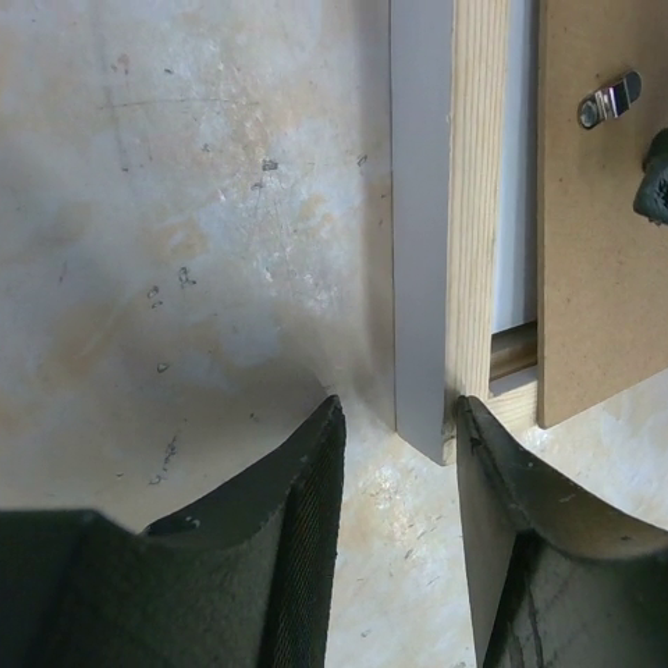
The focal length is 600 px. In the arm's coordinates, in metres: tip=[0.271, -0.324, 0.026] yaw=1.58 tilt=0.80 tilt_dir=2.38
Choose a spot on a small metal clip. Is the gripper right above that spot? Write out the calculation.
Small metal clip: pixel (614, 98)
Spot straight below the gripper: (372, 394)
Offset right in the image ≈ 0.054 m
Offset up in the image ≈ 0.075 m
Image right, in the arm's axes = (cos(yaw), sin(yaw)) = (cos(1.58), sin(1.58)) = (-0.009, 1.000)
Image up, in the arm's axes = (-sin(yaw), cos(yaw)) = (-1.000, -0.009)
Move = offset right × image right + offset up × image up = 0.054 × (-0.009, 1.000) + 0.075 × (-1.000, -0.009) = (-0.075, 0.053) m
Target = tip + move = (0.271, -0.324) + (-0.075, 0.053) = (0.196, -0.271) m
Distance to move = √((-0.075)² + 0.053²) = 0.092 m
Lined up (within 0.02 m)? 0.092 ≥ 0.02, so no
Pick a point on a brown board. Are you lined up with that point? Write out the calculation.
Brown board: pixel (647, 292)
Spot straight below the gripper: (372, 394)
Offset right in the image ≈ 0.083 m
Offset up in the image ≈ 0.021 m
Image right, in the arm's axes = (cos(yaw), sin(yaw)) = (cos(1.58), sin(1.58)) = (-0.009, 1.000)
Image up, in the arm's axes = (-sin(yaw), cos(yaw)) = (-1.000, -0.009)
Move = offset right × image right + offset up × image up = 0.083 × (-0.009, 1.000) + 0.021 × (-1.000, -0.009) = (-0.022, 0.083) m
Target = tip + move = (0.271, -0.324) + (-0.022, 0.083) = (0.249, -0.241) m
Distance to move = √((-0.022)² + 0.083²) = 0.086 m
Lined up (within 0.02 m)? 0.086 ≥ 0.02, so no
